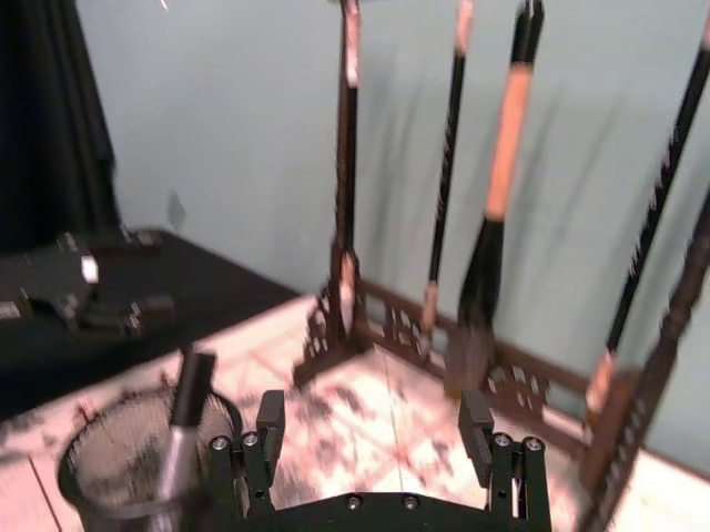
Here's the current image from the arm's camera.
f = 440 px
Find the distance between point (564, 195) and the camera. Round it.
0.36 meters
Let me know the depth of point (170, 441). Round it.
0.24 meters
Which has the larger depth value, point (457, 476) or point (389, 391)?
point (389, 391)
